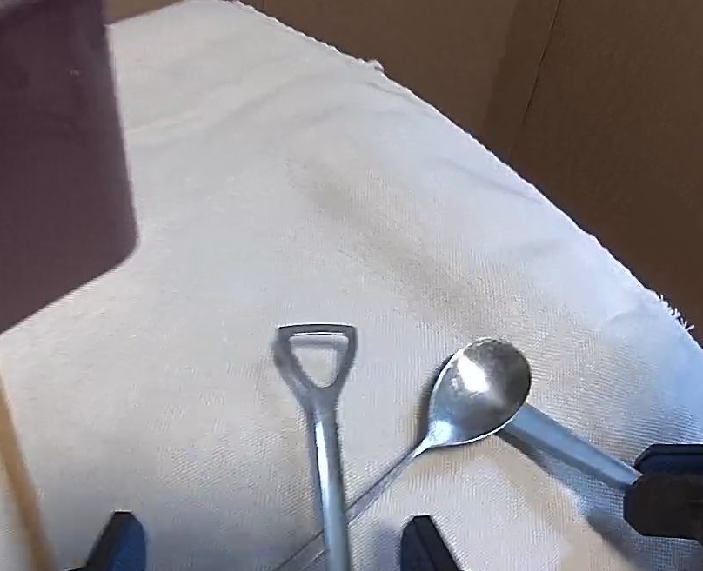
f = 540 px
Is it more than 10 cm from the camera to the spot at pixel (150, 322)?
yes
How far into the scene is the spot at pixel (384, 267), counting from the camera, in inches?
about 7.3 in
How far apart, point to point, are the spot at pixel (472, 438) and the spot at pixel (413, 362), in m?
about 0.031 m
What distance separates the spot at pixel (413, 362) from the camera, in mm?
about 164 mm
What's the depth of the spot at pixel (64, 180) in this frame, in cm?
about 13.8 cm
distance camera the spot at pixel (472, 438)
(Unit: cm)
about 14.5 cm
